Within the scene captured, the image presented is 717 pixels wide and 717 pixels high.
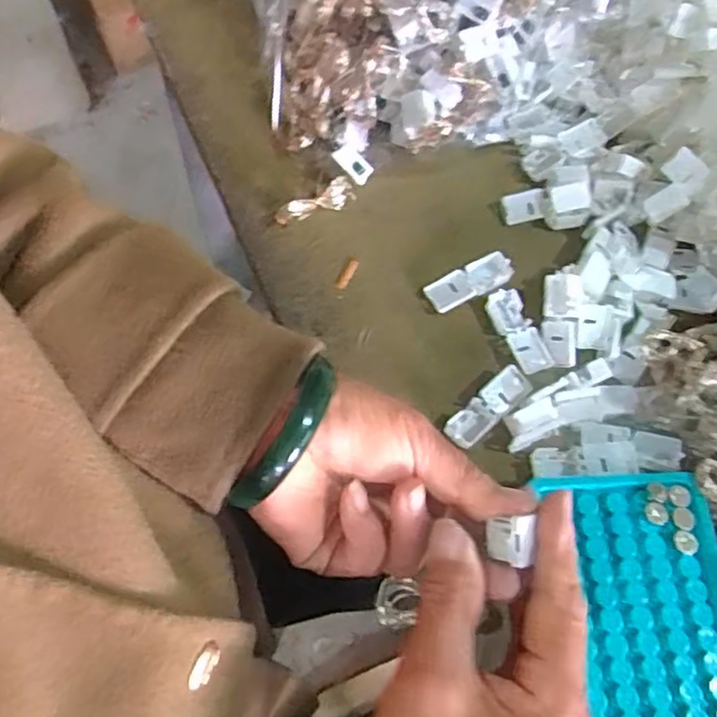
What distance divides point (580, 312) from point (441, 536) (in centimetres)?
19.3

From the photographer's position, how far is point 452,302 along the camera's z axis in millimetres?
405

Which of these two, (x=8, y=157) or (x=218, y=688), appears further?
(x=8, y=157)

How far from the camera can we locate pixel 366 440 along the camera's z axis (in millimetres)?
261

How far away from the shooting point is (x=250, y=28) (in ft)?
1.60

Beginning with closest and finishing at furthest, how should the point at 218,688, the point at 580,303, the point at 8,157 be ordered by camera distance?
1. the point at 218,688
2. the point at 8,157
3. the point at 580,303

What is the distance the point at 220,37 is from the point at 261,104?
2.84 inches

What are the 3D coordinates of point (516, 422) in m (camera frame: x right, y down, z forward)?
(0.088, 0.036, 0.368)

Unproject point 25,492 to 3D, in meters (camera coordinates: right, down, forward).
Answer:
(-0.096, 0.038, 0.191)

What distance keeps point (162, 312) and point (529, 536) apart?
0.17 metres

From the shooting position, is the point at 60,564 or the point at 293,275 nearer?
the point at 60,564

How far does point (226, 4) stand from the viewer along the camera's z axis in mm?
502

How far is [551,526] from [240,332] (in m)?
0.14

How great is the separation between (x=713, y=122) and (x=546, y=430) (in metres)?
0.22

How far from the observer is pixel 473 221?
1.446 ft

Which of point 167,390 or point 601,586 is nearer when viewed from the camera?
point 167,390

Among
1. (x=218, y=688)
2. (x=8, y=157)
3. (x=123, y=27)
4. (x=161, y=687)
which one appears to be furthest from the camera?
(x=123, y=27)

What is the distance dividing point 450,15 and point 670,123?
15.9 cm

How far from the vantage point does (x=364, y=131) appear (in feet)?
1.44

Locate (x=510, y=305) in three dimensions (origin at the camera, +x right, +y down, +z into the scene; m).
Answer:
(0.093, -0.033, 0.407)

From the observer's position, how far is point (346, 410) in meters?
0.26

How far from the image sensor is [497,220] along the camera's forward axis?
0.44 meters

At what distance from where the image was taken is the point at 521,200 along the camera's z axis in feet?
1.43
